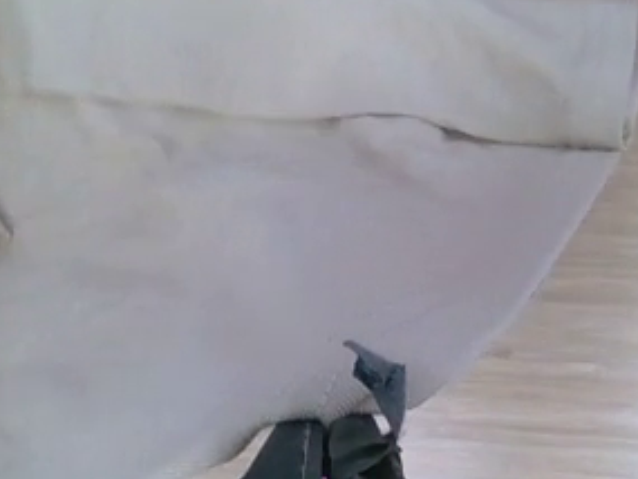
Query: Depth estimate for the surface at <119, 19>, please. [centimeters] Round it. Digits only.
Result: 45
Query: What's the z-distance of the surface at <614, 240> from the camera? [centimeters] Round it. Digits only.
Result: 41
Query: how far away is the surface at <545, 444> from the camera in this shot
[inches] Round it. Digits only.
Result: 16
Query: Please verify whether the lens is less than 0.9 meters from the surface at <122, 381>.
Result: Yes
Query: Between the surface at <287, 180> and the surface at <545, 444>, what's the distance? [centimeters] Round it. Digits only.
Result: 18
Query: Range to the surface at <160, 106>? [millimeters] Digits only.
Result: 450
